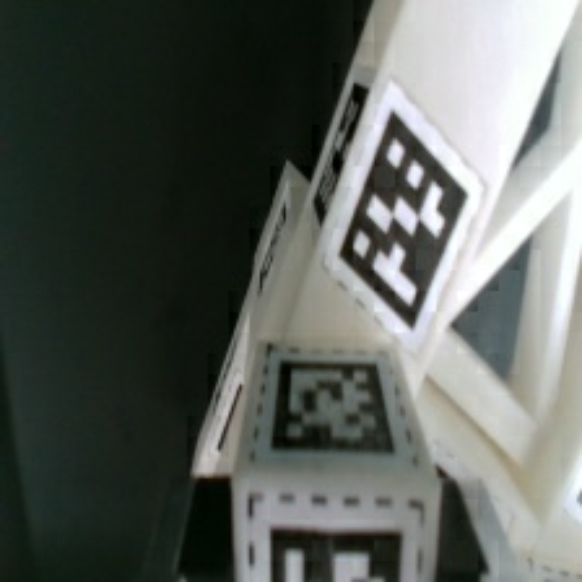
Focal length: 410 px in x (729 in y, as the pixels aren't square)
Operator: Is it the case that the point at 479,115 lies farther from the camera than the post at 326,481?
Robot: Yes.
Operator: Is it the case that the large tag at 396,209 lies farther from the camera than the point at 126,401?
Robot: No.
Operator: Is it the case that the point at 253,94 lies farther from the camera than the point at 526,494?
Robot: Yes.
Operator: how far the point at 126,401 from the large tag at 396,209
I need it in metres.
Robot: It's about 0.160 m.
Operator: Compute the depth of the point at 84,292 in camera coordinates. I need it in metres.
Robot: About 0.190 m.
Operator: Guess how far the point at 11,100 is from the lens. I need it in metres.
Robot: Around 0.173 m.
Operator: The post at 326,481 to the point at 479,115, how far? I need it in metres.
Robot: I get 0.053 m.
